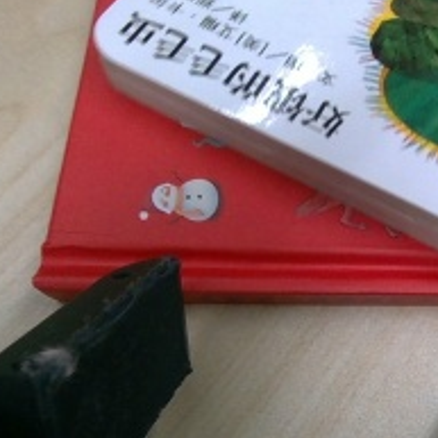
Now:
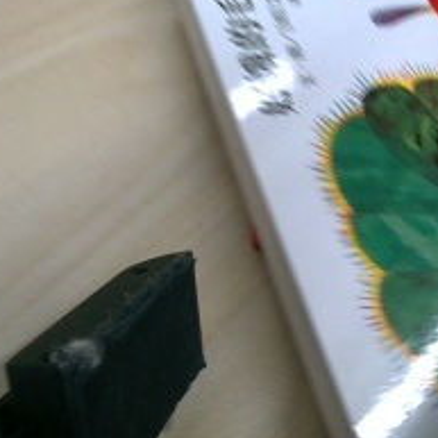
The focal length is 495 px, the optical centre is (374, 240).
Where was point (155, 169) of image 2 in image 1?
out of view
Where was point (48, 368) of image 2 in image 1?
on the gripper
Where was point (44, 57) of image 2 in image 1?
out of view
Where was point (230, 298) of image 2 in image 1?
hidden
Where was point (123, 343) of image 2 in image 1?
on the gripper
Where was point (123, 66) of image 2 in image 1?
out of view
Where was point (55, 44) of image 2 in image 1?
out of view
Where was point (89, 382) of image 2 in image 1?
on the gripper
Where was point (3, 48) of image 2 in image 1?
out of view
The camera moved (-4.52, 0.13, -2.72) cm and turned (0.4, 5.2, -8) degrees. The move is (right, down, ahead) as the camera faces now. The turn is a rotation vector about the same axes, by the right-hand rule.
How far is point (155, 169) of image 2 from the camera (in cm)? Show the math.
Match in image 1: out of view, so can't triangulate
Estimated depth ≈ 11.9 cm
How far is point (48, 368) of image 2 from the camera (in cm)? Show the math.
Match in image 1: it moves with the camera, so can't triangulate
Estimated depth ≈ 5.3 cm
